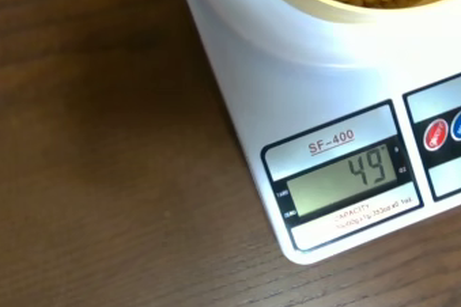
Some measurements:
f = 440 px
- A hand reaching in from which edge of the photo is more likely to knock the display, right or left?
- Right
- To spot the display near the beginning of an edge-to-edge sweep of the photo, should the sweep begin at the left or right edge?
- Right
